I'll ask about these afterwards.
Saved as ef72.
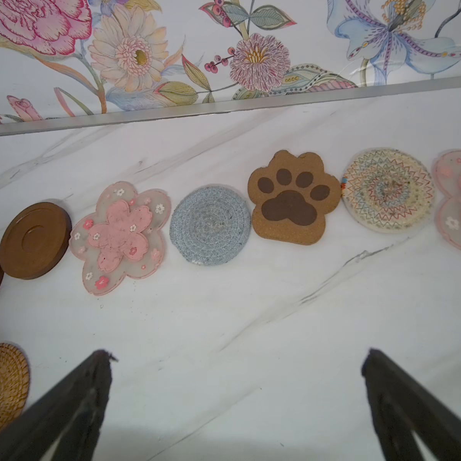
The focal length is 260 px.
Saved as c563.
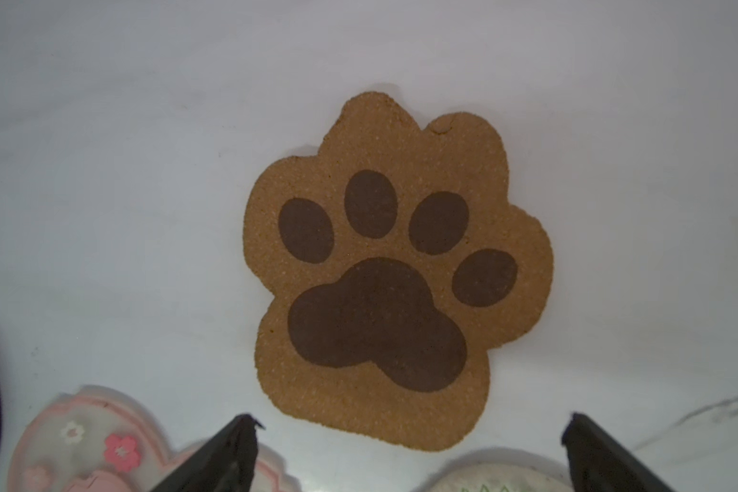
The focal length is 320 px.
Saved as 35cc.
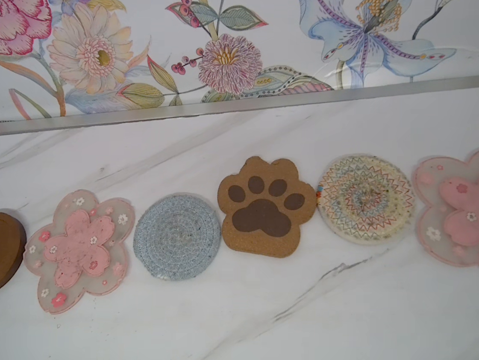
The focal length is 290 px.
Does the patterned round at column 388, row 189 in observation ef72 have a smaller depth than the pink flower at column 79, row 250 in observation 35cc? Yep.
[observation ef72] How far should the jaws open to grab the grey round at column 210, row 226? Approximately 0.107 m.
